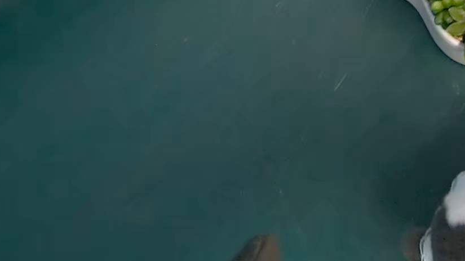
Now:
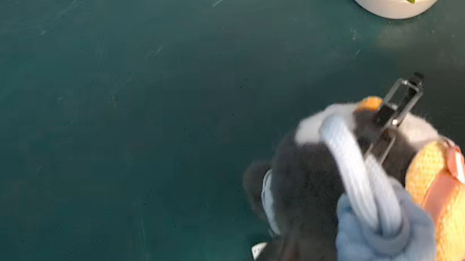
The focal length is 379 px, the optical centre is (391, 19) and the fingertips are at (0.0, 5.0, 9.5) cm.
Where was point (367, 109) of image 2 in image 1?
out of view
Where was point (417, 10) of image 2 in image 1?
out of view
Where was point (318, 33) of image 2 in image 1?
[425, 95]
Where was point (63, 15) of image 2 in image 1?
[227, 125]
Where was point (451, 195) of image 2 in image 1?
out of view
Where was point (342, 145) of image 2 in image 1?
out of view
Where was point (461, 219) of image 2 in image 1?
out of view
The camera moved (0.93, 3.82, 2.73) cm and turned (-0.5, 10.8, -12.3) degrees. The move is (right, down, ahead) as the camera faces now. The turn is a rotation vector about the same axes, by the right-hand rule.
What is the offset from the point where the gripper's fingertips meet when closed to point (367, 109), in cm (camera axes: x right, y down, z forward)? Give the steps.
Same point in image 1: out of view, so can't triangulate
Depth by eye: about 13.6 cm
Right of the camera: about -0.9 cm
Down from the camera: about 3.0 cm
Offset = (right, down, depth) - fingertips = (-0.9, 3.0, 13.6) - (0.0, 5.0, 9.5) = (-0.9, -2.0, 4.1) cm
Between the fingers? no
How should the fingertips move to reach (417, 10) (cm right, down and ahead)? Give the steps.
Same point in image 1: out of view, so can't triangulate
Depth by eye: about 24.2 cm
Right of the camera = (x - centre x) * depth / focal length = (417 - 391) * 24.2 / 379 = 1.7 cm
Down from the camera = (y - centre y) * depth / focal length = (10 - 19) * 24.2 / 379 = -0.6 cm
Offset = (right, down, depth) - fingertips = (1.7, -0.6, 24.2) - (0.0, 5.0, 9.5) = (1.7, -5.6, 14.7) cm
Between the fingers? no
